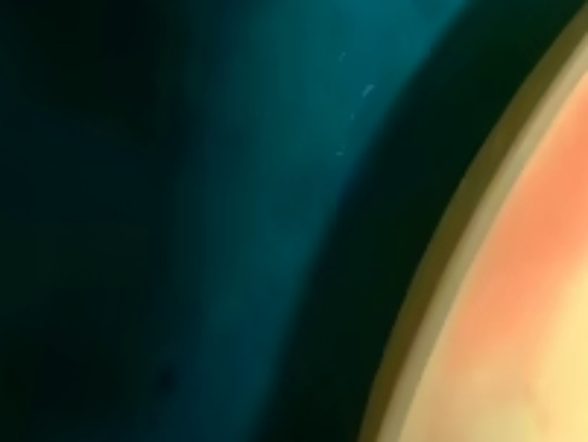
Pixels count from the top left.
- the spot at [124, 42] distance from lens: 8.0 cm
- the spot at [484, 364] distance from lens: 9.4 cm
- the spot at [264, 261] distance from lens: 8.8 cm
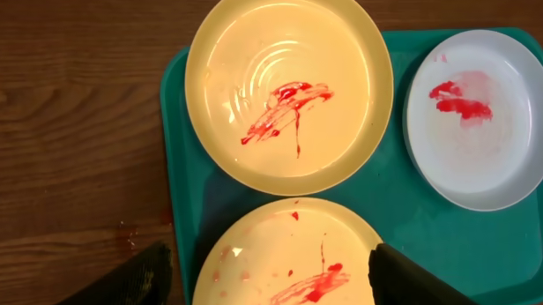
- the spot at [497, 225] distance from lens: 31.7 cm
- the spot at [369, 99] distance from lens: 27.4 cm
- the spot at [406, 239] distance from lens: 29.6 cm
